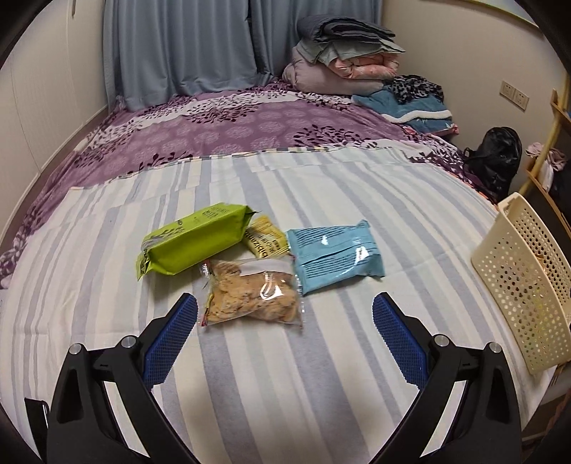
Tell me how far into the scene the yellow packet at (266, 239) sits, measured from the camera. A rough figure will do. Answer: Roughly 26 centimeters
Tell me how far into the scene the striped sheet at (286, 375) sits, measured from the camera. A rough figure will do. Answer: Roughly 17 centimeters
Tell me how far into the scene the blue packet at (334, 255) sits, measured from the camera. A rough figure will do. Answer: Roughly 23 centimeters
Tell me how far into the scene the purple floral bedspread at (232, 132) sits, measured from the camera. A rough figure will do. Answer: Roughly 68 centimeters
Tell me how far into the scene the green packet at (193, 243) sits, measured from the camera. A rough figure will do. Answer: Roughly 20 centimeters
Tell me how far into the scene point (207, 169) sits, measured from the camera. A rough figure will do. Answer: Roughly 51 centimeters
Is the distance from the camera to point (173, 216) greater than the distance to point (271, 174)? Answer: No
Say which is more distant from the camera: point (364, 183) or point (211, 156). Answer: Point (211, 156)
